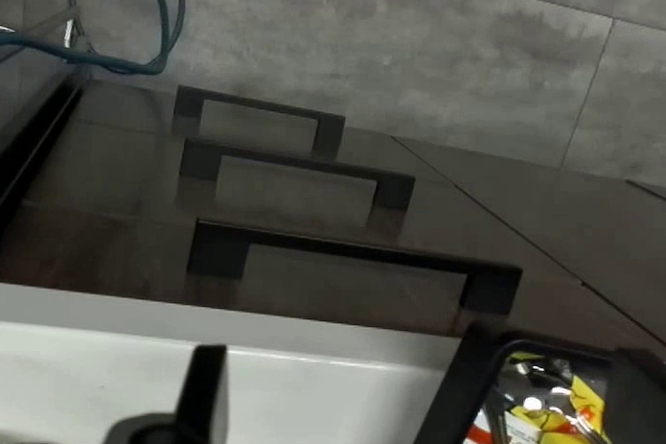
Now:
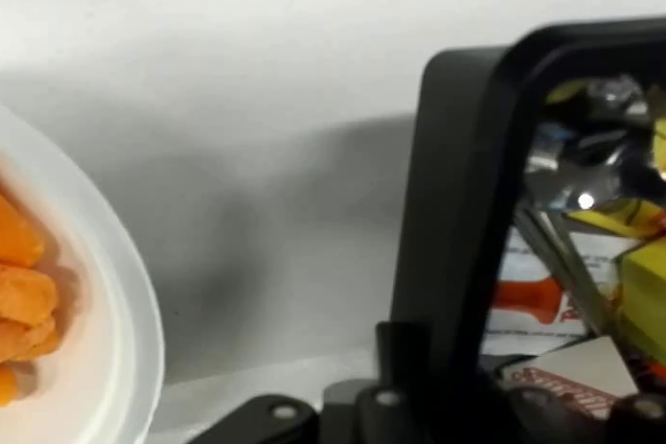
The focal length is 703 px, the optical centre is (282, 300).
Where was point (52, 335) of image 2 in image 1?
out of view
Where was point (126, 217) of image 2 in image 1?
out of view
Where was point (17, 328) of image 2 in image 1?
out of view
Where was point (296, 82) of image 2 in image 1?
out of view
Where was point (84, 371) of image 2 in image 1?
out of view
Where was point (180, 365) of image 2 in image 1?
out of view
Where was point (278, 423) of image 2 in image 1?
on the gripper
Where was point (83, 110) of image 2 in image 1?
out of view
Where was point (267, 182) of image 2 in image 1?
out of view
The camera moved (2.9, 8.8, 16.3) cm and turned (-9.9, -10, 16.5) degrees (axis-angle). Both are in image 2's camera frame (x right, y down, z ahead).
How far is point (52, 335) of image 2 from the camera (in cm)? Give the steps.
Match in image 1: out of view, so can't triangulate
Estimated depth ≈ 21.3 cm
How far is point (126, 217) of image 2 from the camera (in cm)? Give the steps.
Match in image 1: out of view, so can't triangulate
Estimated depth ≈ 21.1 cm
